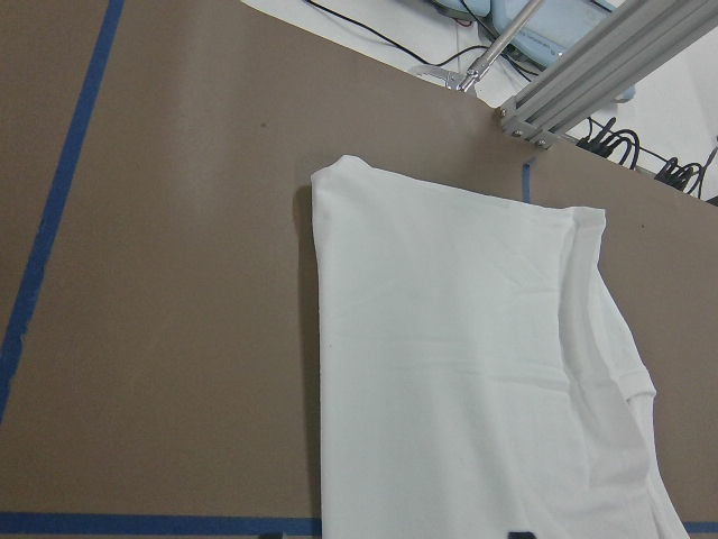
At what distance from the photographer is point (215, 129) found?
1.282 ft

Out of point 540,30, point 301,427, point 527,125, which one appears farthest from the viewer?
point 540,30

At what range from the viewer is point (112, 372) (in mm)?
303

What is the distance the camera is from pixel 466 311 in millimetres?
443

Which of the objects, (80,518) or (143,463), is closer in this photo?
(80,518)

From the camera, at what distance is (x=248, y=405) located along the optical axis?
332 millimetres

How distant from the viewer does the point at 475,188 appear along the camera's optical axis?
502 mm

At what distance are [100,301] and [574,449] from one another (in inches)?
15.24

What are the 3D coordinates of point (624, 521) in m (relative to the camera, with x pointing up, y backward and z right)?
(-0.211, -0.440, 0.224)

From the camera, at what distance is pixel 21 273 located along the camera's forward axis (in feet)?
0.979

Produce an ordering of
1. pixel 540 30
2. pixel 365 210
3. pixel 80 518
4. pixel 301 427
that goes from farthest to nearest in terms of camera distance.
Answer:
pixel 540 30
pixel 365 210
pixel 301 427
pixel 80 518

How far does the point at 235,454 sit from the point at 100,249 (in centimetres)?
15.1

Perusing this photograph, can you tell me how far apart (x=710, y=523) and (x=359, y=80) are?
0.535m

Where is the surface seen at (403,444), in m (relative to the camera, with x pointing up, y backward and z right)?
(-0.122, -0.372, 0.031)

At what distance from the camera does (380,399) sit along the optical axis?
1.234 ft

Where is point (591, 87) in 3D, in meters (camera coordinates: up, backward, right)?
(0.172, -0.483, 0.215)

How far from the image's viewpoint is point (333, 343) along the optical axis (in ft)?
1.224

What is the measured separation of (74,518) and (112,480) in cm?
2.4

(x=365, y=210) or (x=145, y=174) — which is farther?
(x=365, y=210)

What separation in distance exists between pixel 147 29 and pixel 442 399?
1.176ft

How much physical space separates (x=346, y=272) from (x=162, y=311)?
0.449 feet

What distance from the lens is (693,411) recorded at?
0.539 metres
